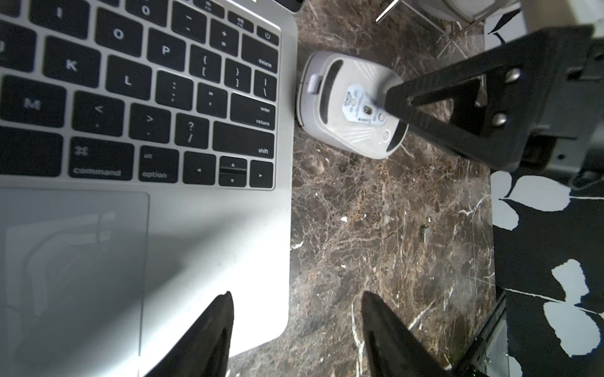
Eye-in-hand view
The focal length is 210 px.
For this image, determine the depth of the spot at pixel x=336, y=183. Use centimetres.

19.5

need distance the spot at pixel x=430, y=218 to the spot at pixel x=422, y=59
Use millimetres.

213

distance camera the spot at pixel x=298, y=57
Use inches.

6.8

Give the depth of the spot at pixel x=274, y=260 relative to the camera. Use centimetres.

14.5

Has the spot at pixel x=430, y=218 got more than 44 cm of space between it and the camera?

No.

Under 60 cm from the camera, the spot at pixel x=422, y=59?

Yes.

